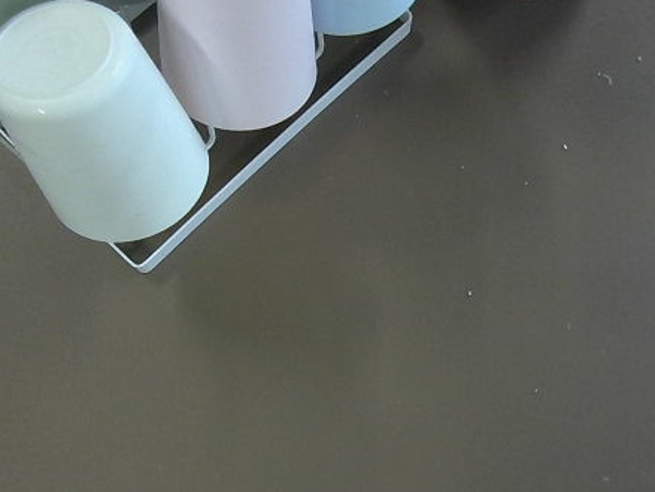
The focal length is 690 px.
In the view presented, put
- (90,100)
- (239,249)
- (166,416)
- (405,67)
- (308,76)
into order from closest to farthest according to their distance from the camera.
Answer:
(90,100)
(308,76)
(166,416)
(239,249)
(405,67)

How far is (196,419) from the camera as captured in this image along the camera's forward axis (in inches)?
14.96

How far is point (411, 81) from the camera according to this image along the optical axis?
43.2 cm

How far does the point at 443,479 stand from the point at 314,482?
0.231 feet

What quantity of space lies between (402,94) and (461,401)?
189 mm

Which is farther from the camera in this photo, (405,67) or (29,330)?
(405,67)

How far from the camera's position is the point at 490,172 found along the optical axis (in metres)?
0.416

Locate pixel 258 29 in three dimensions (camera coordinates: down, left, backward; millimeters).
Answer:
(-88, 28, -286)

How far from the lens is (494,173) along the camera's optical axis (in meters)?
0.416

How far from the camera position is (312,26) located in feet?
1.052

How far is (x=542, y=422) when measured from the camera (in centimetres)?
37.8

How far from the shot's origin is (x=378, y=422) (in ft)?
1.242

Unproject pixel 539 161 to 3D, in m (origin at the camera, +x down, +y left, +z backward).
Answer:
(-0.051, -0.128, -0.418)

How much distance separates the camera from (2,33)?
0.263 meters

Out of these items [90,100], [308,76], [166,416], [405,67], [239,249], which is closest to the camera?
[90,100]

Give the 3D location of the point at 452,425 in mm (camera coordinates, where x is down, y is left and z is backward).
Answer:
(99, -69, -378)

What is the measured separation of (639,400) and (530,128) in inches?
6.77

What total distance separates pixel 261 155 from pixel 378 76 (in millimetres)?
90

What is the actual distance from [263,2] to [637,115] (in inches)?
10.32

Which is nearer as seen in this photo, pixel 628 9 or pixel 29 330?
pixel 29 330

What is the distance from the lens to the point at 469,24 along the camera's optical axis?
0.442m

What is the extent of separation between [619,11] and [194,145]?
298 mm

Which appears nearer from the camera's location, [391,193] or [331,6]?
[331,6]
